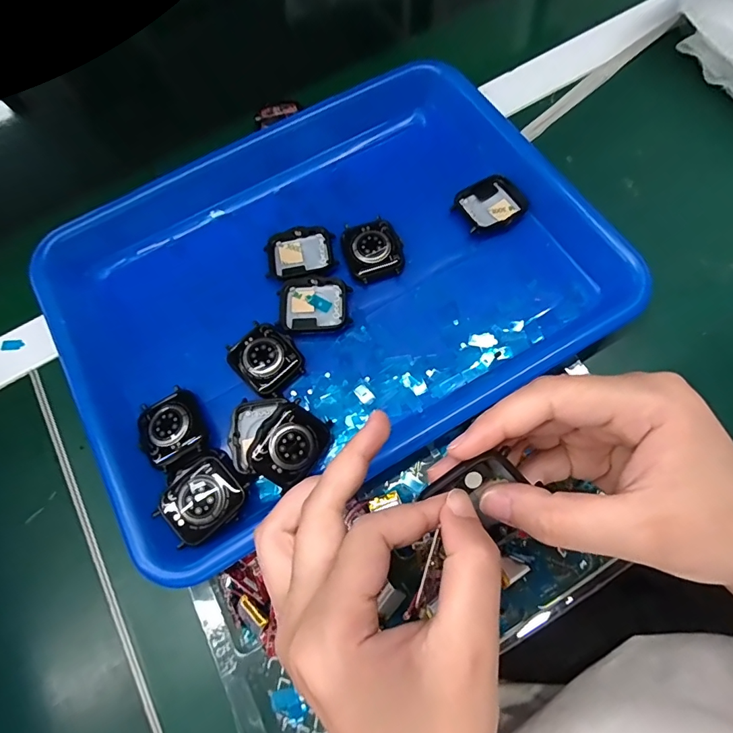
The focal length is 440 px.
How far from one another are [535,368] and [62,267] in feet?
0.994

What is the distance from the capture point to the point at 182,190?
1.032 ft

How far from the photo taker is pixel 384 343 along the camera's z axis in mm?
282

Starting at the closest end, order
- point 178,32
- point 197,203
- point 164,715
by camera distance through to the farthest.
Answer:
point 164,715, point 197,203, point 178,32

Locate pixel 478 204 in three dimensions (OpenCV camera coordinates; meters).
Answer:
(0.079, -0.114, 0.312)

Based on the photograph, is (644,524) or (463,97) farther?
(463,97)

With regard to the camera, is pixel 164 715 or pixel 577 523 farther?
pixel 164 715

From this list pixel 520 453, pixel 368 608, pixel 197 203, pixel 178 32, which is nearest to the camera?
pixel 368 608

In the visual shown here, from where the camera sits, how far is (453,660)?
5.52 inches

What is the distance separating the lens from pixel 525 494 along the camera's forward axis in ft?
0.548

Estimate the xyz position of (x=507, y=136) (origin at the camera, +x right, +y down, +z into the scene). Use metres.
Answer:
(0.098, -0.160, 0.309)

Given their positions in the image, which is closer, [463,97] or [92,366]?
[92,366]

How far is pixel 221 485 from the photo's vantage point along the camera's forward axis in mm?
239

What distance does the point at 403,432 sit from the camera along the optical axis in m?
0.259

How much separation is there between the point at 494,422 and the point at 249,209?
0.248m

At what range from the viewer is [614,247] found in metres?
0.273

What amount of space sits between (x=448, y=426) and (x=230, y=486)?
127 mm

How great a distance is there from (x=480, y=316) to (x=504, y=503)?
0.143 metres

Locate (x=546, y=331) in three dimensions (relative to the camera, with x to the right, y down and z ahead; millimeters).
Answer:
(114, -22, 280)

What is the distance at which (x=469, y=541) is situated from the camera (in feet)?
0.503

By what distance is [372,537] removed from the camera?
154 mm

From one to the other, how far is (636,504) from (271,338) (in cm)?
20.5

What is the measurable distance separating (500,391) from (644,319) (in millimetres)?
132
